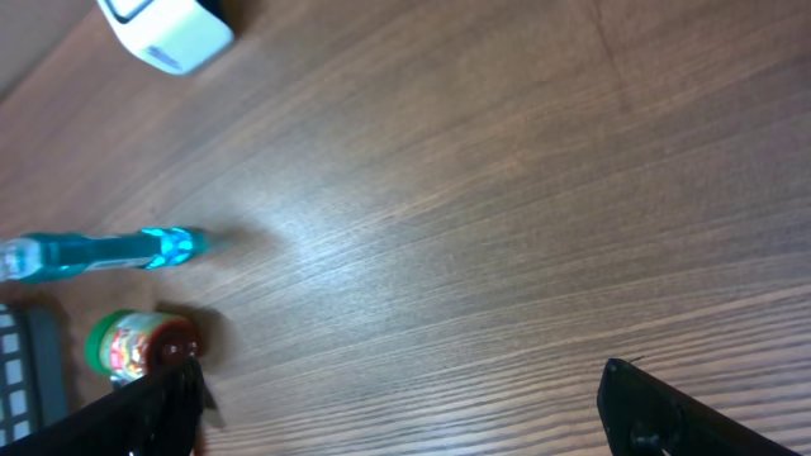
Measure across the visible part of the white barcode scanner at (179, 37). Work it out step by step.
Real span ~ 10.0 cm
Endpoints: (118, 37), (233, 37)
Span in pixels = 233 - 118 = 115 px
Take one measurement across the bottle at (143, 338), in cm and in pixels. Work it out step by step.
Real span ~ 9.8 cm
Endpoints: (88, 360), (189, 320)
Span in pixels = sqrt((189 - 88)**2 + (360 - 320)**2) = 109 px
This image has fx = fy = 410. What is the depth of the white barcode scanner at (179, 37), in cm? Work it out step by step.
Distance = focal length * real span / span in pixels = 410 * 10.0 / 115 = 35.7 cm
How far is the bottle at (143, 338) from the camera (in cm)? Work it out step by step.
Distance = focal length * real span / span in pixels = 410 * 9.8 / 109 = 36.9 cm
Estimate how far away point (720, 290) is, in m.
0.241
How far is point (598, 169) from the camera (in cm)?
26.7
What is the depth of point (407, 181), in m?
0.322
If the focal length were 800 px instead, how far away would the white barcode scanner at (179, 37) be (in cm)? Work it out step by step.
Distance = focal length * real span / span in pixels = 800 * 10.0 / 115 = 69.6 cm
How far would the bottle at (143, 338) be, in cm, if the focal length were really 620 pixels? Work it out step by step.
Distance = focal length * real span / span in pixels = 620 * 9.8 / 109 = 55.7 cm
